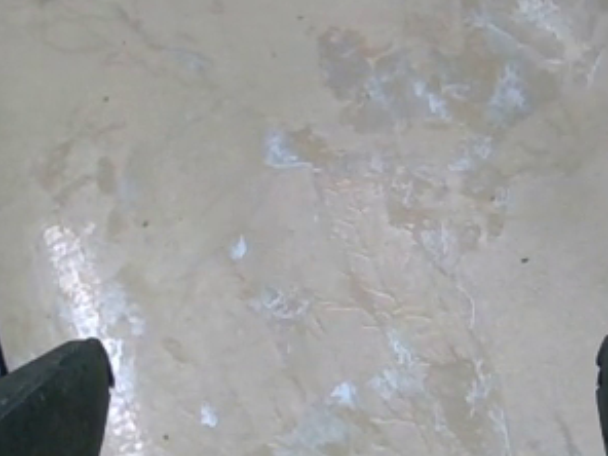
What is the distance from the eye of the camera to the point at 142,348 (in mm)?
367

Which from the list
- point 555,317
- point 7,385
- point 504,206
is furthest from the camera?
point 504,206

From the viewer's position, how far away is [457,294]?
1.143 feet

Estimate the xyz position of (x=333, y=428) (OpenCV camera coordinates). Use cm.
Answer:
(1.2, 7.6, 33.7)

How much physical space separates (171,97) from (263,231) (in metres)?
0.083

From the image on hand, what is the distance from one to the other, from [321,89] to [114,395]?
0.158m

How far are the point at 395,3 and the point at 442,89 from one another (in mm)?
52

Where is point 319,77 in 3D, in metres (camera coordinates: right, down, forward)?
(0.008, -0.067, 0.401)

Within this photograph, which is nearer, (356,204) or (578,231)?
(578,231)

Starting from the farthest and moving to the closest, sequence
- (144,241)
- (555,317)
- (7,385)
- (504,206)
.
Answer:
1. (144,241)
2. (504,206)
3. (555,317)
4. (7,385)

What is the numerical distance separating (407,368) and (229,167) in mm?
119

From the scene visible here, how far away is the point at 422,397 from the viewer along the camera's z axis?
1.100 feet

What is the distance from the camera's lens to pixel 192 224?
1.262ft

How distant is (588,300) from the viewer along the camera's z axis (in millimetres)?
337

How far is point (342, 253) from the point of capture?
36.5 centimetres

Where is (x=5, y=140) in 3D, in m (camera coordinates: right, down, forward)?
(-0.137, -0.040, 0.422)

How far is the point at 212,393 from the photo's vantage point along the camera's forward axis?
1.158ft

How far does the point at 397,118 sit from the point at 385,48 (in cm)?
3.7

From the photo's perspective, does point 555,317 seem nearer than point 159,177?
Yes

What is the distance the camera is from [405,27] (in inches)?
15.83

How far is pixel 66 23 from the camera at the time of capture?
1.452 ft

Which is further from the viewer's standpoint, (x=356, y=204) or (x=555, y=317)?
(x=356, y=204)

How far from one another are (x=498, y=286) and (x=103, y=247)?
168mm
